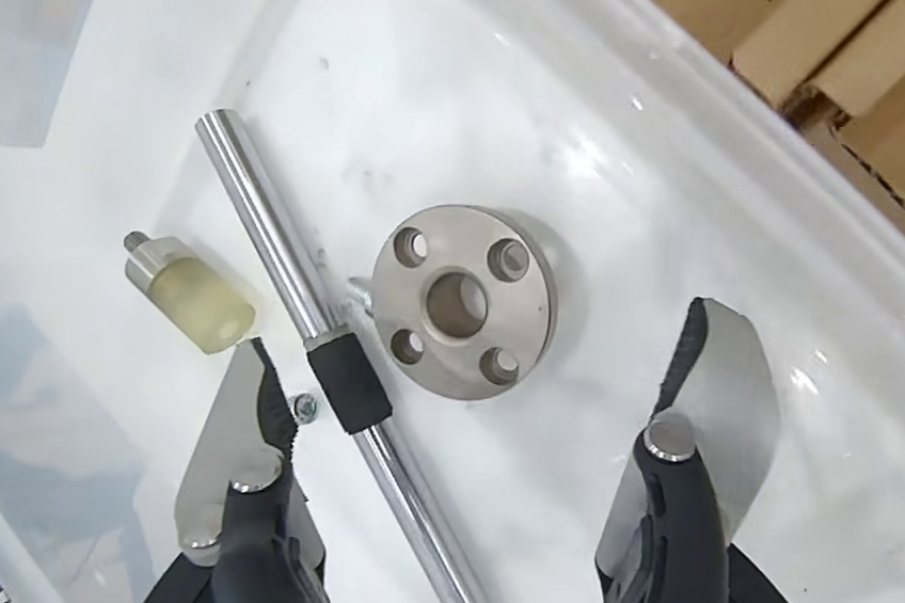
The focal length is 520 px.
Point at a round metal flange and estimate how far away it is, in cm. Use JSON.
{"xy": [464, 302], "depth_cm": 16.3}
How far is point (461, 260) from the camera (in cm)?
15.2
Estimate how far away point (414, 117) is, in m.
0.164
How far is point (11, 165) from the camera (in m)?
0.236
